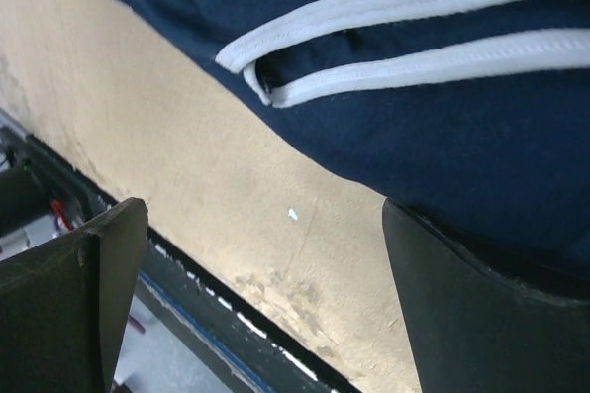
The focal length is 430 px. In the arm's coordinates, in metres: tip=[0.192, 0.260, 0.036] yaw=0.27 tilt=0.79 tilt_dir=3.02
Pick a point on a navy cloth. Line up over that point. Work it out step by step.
Navy cloth: at (532, 155)
Going straight down, the gripper lands at: (320, 167)
Offset right in the image ≈ 0.067 m
Offset up in the image ≈ 0.044 m
Image right, in the arm's axes = (cos(yaw), sin(yaw)) = (cos(0.27), sin(0.27)) = (0.964, 0.267)
Image up, in the arm's axes = (-sin(yaw), cos(yaw)) = (-0.267, 0.964)
Move = offset right × image right + offset up × image up = 0.067 × (0.964, 0.267) + 0.044 × (-0.267, 0.964) = (0.053, 0.060) m
New position = tip + move = (0.192, 0.260) + (0.053, 0.060) = (0.245, 0.320) m
Distance to move = √(0.053² + 0.060²) = 0.080 m
Already lined up (within 0.02 m)? 0.080 ≥ 0.02, so no
